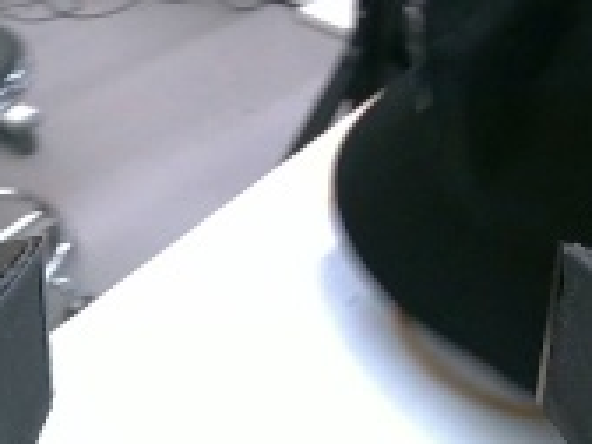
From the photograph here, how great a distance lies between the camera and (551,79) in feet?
0.970

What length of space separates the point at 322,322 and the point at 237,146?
1.271 m

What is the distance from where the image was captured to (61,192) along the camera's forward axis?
1.558 metres

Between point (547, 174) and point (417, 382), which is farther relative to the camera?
point (417, 382)

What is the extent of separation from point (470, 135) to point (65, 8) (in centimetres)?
216.5

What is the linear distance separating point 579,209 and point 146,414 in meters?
0.236

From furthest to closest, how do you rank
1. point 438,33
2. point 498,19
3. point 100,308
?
point 100,308 → point 438,33 → point 498,19

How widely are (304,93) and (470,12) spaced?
1.580m

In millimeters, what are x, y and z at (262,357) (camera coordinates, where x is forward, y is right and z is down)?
(434, -20, 78)

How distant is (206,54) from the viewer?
203.8 centimetres

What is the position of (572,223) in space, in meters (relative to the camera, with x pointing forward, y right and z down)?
(0.319, 0.110, 0.001)

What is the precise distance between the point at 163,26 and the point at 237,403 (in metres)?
1.899

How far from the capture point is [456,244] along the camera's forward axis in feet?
1.237

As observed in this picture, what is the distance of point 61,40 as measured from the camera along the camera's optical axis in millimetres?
2093

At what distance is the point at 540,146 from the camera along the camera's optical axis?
1.007 feet

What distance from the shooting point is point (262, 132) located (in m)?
1.751

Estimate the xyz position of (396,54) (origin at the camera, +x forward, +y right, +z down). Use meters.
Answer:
(1.463, 0.182, -0.310)

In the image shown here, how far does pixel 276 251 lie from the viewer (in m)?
0.506

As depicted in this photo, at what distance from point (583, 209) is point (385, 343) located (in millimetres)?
164

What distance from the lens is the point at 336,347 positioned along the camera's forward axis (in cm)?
44.3

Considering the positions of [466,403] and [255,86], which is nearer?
[466,403]

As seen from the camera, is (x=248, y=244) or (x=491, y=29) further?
(x=248, y=244)

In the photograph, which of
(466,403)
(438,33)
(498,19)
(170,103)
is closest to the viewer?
(498,19)
